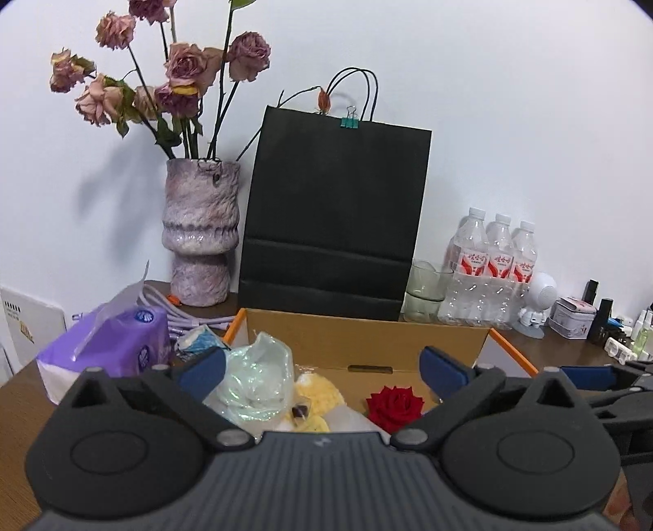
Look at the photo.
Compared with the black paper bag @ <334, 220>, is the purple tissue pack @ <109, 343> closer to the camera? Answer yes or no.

yes

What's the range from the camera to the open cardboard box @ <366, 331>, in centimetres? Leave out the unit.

36.1

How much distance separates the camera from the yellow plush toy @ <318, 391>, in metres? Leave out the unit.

0.252

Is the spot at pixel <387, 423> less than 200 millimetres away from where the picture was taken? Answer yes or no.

no

